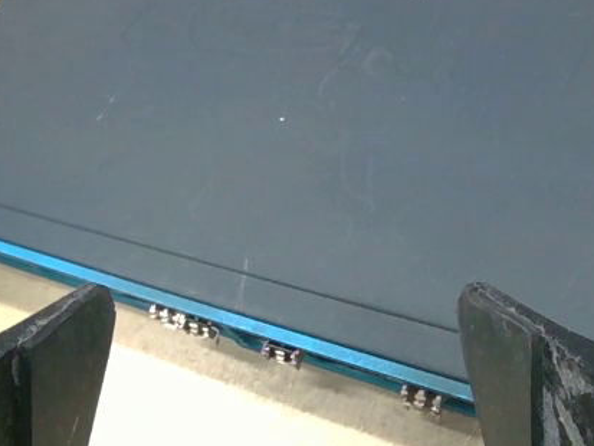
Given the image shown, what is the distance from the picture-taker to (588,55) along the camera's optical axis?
0.812ft

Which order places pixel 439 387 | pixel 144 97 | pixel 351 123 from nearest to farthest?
pixel 439 387 < pixel 351 123 < pixel 144 97

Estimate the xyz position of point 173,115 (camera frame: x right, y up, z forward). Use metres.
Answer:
(-0.057, 0.049, 0.289)

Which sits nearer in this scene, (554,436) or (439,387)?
(554,436)

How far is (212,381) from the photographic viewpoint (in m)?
0.27

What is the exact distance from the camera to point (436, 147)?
24.6cm

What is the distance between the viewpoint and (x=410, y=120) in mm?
255

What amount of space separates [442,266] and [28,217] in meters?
0.18

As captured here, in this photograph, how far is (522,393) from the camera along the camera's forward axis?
10.9cm

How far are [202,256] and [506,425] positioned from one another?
15.7cm

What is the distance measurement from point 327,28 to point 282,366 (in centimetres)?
15.4

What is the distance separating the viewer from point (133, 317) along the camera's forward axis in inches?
11.62

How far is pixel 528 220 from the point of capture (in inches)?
8.82

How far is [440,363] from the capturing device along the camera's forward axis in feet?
0.69

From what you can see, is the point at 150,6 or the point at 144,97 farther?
the point at 150,6

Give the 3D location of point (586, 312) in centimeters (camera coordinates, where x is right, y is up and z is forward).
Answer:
(9.5, -3.0, 20.5)

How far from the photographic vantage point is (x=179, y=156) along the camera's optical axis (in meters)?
0.28

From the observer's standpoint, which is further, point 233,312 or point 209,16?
point 209,16

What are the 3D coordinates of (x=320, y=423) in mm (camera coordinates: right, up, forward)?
(9, -81, 252)

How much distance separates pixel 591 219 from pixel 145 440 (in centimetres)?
19.9

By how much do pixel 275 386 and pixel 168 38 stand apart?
0.18 meters

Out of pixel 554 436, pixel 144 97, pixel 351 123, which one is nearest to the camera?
pixel 554 436

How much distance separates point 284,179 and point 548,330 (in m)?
0.16
